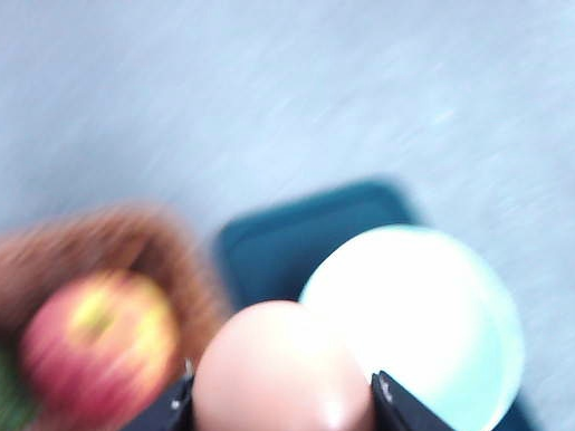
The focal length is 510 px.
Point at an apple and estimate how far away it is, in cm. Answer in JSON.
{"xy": [99, 343], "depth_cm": 24.7}
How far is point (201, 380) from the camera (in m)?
0.113
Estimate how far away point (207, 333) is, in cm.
27.9
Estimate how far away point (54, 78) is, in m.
0.403
